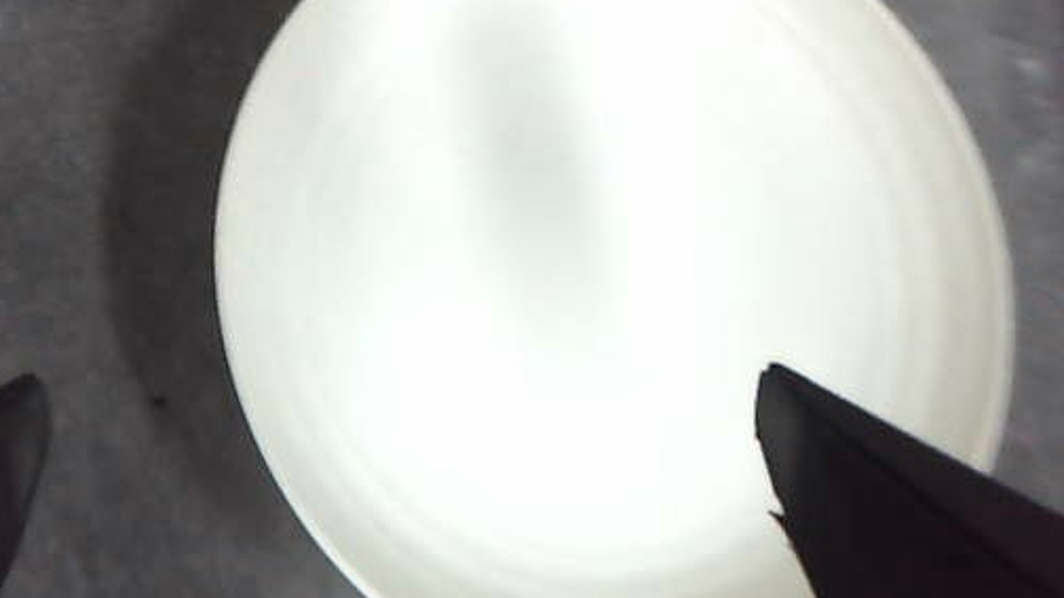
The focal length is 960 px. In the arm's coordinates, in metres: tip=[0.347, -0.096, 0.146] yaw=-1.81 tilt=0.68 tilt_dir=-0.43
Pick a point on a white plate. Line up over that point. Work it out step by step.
White plate: pixel (613, 271)
Going straight down, the gripper lands at: (342, 431)
Offset right in the image ≈ 0.074 m
Offset up in the image ≈ 0.042 m
Image right, in the arm's axes = (cos(yaw), sin(yaw)) = (cos(-1.81), sin(-1.81)) = (-0.237, -0.972)
Image up, in the arm's axes = (-sin(yaw), cos(yaw)) = (0.972, -0.237)
Move = offset right × image right + offset up × image up = 0.074 × (-0.237, -0.972) + 0.042 × (0.972, -0.237) = (0.023, -0.082) m
Target = tip + move = (0.347, -0.096) + (0.023, -0.082) = (0.370, -0.178) m
Distance to move = √(0.023² + (-0.082)²) = 0.085 m
Lined up already (within 0.02 m)? 0.085 ≥ 0.02, so no
